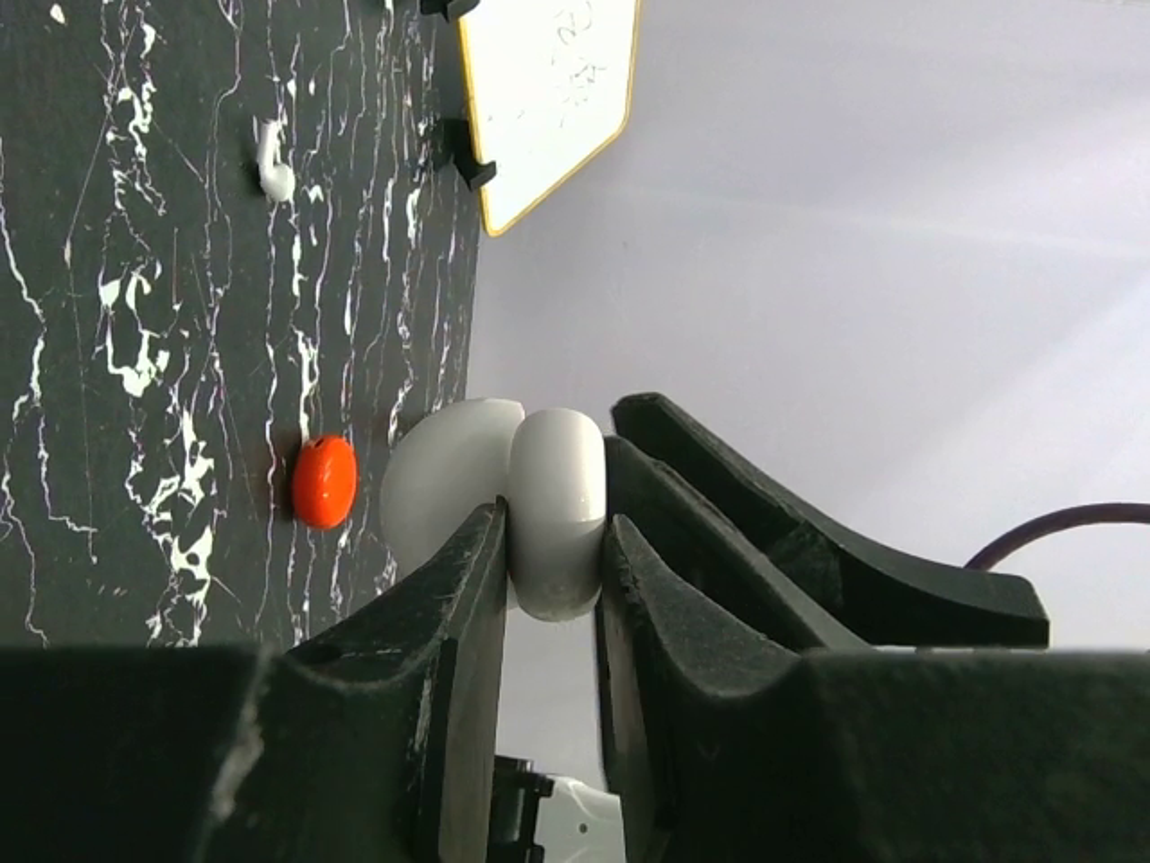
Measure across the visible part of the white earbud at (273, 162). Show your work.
Real span ≈ 3.2 cm
Opposite edges: (266, 124), (281, 201)
Apparent span = sqrt((281 - 266)^2 + (201 - 124)^2) = 78 px
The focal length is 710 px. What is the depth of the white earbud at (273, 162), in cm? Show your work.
Depth = focal length * real span / apparent span = 710 * 3.2 / 78 = 29.1 cm
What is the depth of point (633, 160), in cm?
75.1
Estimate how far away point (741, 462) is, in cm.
18.7
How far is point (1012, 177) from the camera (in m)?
0.713
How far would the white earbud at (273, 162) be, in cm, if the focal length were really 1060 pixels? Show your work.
Depth = focal length * real span / apparent span = 1060 * 3.2 / 78 = 43.5 cm
